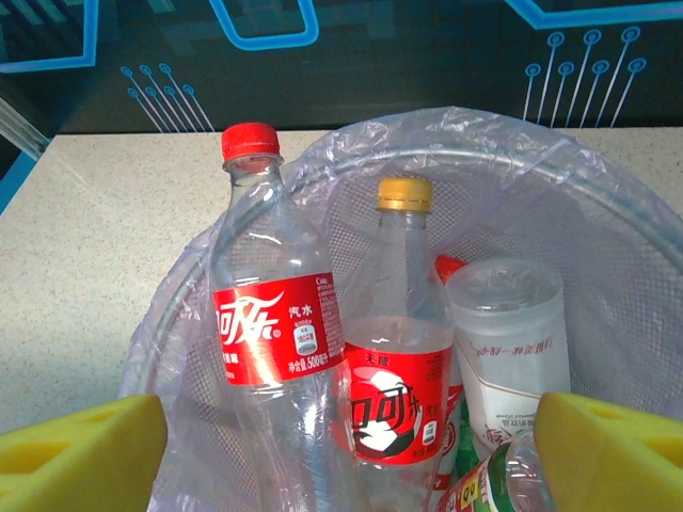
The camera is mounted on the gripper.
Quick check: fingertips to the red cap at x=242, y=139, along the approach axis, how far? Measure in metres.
~0.149 m
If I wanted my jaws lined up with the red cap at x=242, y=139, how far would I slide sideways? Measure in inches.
2.1 in to the left
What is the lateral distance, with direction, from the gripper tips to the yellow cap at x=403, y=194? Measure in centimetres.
3.1 cm to the right
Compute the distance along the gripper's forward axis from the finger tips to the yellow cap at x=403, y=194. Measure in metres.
~0.153 m
